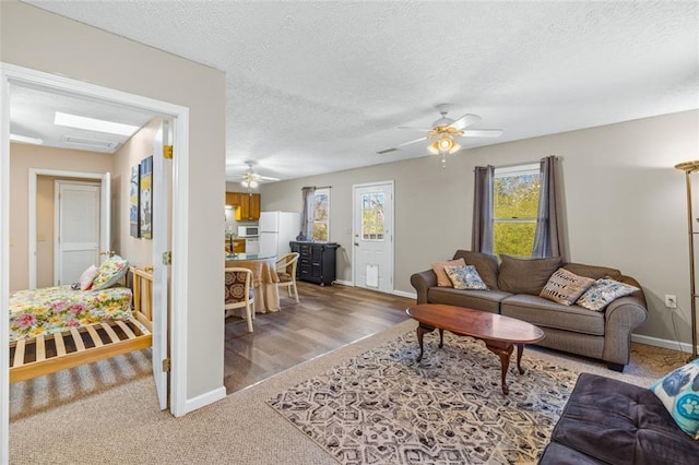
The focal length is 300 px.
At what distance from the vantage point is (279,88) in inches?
105

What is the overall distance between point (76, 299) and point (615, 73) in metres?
5.65

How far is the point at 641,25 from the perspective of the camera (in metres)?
1.80

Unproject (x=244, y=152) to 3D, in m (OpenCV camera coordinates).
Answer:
(-1.75, -1.33, 4.96)

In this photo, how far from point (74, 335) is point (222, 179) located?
2351 mm

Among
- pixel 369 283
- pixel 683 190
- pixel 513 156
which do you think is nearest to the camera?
pixel 683 190

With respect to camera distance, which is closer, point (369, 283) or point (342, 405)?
point (342, 405)

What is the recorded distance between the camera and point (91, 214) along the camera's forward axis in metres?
5.09

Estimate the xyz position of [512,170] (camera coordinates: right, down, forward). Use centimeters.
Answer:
(233, -88, 426)

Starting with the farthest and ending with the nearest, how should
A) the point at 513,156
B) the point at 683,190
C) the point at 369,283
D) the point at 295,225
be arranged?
the point at 295,225 → the point at 369,283 → the point at 513,156 → the point at 683,190

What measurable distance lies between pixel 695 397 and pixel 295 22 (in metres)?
2.75

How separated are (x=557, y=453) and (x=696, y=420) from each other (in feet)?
2.23

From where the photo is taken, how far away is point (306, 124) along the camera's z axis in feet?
11.9

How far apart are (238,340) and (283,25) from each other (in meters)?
3.10

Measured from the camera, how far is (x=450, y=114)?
324 centimetres

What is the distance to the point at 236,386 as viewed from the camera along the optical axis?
2447 millimetres

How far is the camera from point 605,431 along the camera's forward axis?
1268mm

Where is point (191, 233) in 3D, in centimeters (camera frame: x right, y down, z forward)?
(-112, 0, 211)

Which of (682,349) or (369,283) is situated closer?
(682,349)

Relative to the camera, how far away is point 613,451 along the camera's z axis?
117 centimetres

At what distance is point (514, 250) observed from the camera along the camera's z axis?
4.26 m

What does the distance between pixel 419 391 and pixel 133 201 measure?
12.4 feet

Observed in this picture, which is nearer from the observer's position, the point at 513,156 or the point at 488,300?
the point at 488,300
